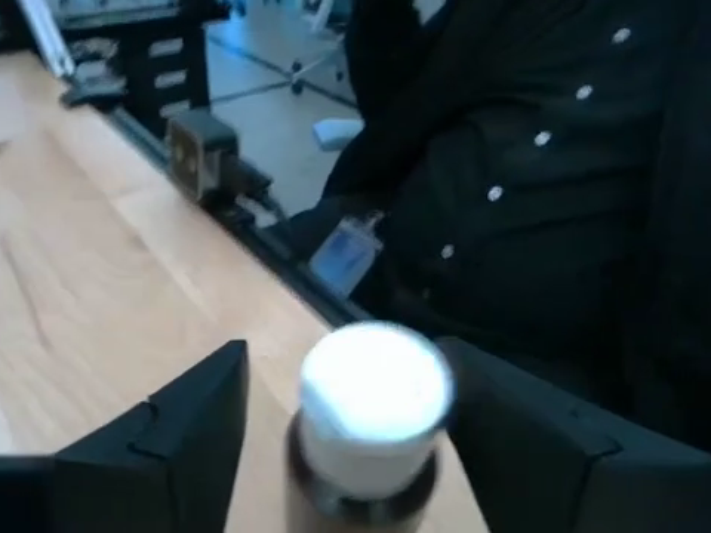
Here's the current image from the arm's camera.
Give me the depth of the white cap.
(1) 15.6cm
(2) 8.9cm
(2)
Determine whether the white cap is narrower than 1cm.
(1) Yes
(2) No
(2)
